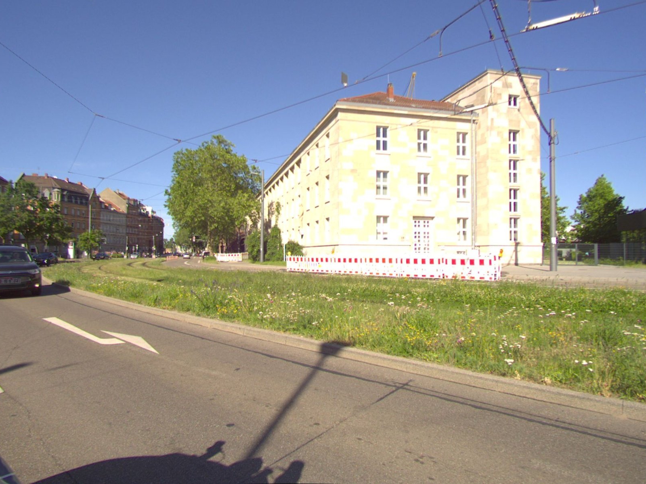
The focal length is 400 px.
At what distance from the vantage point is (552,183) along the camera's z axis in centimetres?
2492

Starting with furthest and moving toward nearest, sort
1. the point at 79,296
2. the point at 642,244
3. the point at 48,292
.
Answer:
the point at 642,244
the point at 48,292
the point at 79,296

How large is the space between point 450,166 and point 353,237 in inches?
407

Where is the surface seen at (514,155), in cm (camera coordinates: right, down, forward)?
(1579, -698, 3451)

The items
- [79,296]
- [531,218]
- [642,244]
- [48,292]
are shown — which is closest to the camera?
[79,296]

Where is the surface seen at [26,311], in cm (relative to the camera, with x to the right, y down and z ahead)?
(-764, 175, 987)

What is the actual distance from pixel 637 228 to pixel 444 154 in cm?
2838

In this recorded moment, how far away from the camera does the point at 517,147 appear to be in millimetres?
34536

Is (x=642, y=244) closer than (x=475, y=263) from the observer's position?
No

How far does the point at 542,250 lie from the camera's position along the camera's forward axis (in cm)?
3457

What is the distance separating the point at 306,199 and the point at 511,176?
60.3 ft

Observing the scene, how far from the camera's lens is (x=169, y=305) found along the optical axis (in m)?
9.43

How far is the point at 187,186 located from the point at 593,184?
6813cm

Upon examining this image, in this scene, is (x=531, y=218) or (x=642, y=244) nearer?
(x=531, y=218)

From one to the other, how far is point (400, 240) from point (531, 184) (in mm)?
12098

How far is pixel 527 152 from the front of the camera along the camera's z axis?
34551 mm

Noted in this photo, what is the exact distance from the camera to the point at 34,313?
9.43 meters

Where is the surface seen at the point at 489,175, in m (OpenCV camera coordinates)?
(13.30, -5.19, 33.47)

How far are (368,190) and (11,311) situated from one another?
2560cm

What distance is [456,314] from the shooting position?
8.36 metres

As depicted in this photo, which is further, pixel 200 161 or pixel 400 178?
pixel 200 161

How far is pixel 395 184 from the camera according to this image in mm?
32669

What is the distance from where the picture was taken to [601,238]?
70.4 metres
